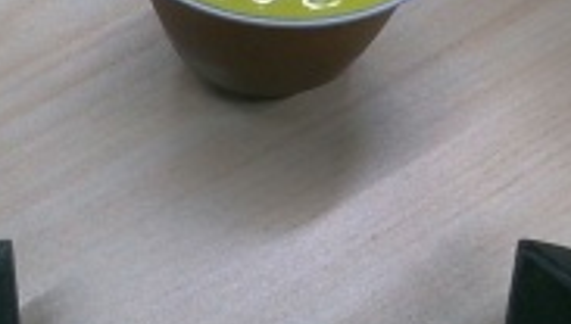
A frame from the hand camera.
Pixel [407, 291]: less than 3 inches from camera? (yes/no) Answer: no
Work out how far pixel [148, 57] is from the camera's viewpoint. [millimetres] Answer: Roughly 132 millimetres from the viewpoint.
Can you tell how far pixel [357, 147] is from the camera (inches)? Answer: Somewhere near 5.0 inches.
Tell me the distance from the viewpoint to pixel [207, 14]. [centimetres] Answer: I'd estimate 9.6 centimetres.
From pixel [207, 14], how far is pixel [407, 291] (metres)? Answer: Approximately 0.056 metres.
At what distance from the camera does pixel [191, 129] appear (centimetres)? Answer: I'd say 12.5 centimetres.
